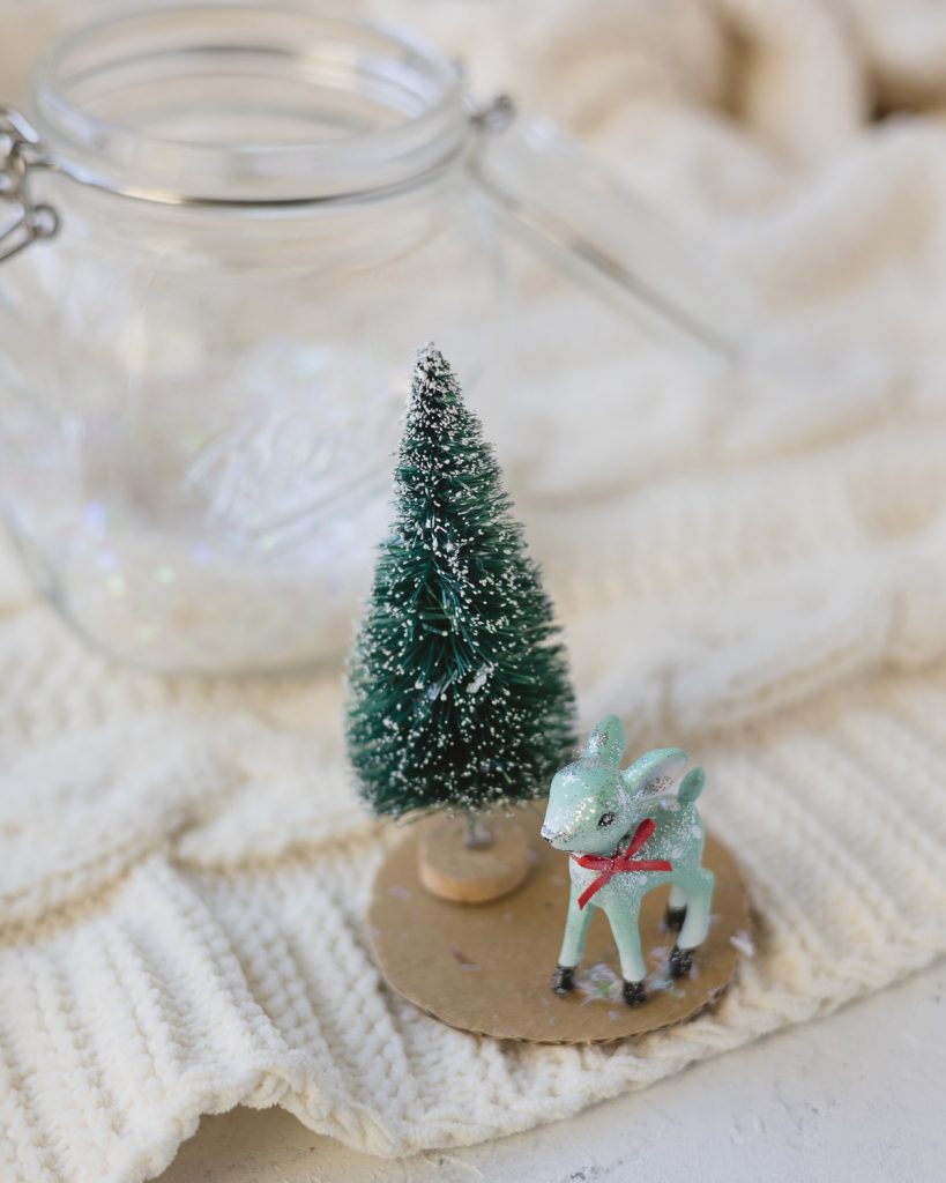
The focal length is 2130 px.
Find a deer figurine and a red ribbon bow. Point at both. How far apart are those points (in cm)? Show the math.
Deer figurine: pixel (630, 852), depth ~ 39.7 cm
Red ribbon bow: pixel (620, 861), depth ~ 39.6 cm
Gap across the image ~ 0.2 cm
Depth gap = 39.7 - 39.6 = 0.1 cm
Total distance = sqrt(gap across the image**2 + depth gap**2) = sqrt(0.2**2 + 0.1**2) = 0.2 cm
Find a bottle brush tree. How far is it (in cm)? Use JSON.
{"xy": [453, 631], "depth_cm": 40.1}
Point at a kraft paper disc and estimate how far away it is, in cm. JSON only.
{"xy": [526, 947], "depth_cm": 42.4}
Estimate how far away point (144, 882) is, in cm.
44.5
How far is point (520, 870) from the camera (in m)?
0.437
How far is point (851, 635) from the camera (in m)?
0.506
